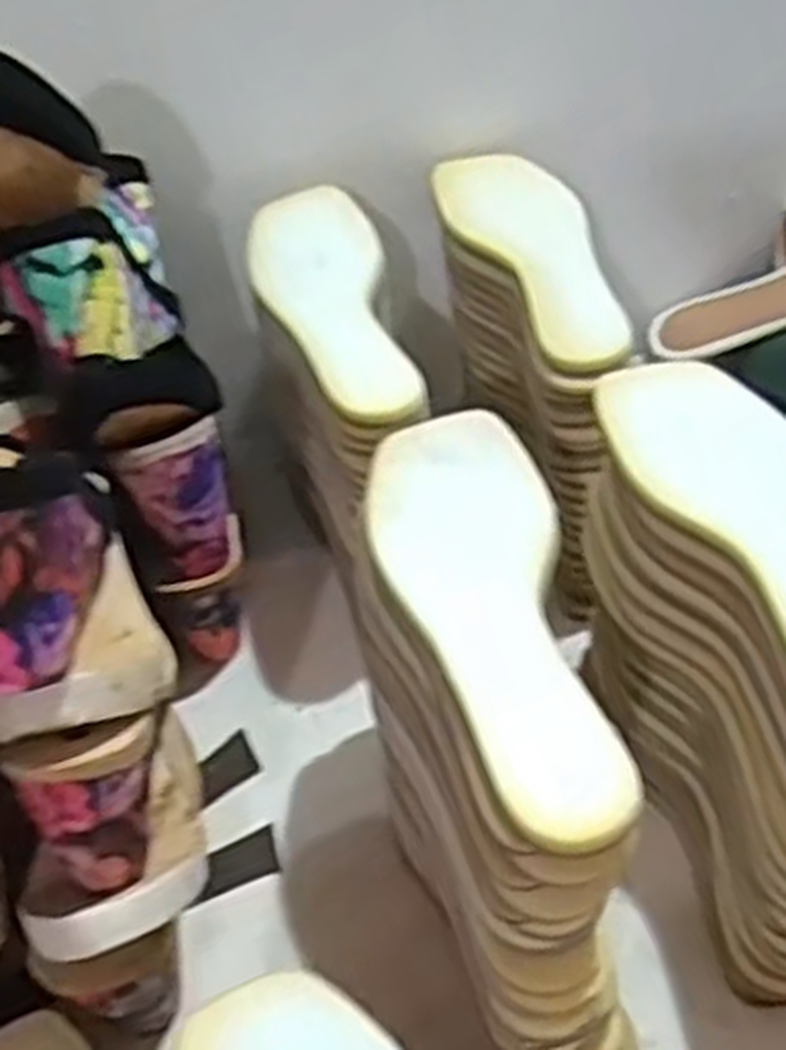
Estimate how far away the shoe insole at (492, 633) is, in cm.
53.5
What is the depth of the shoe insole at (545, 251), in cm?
76.0
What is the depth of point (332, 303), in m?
0.729
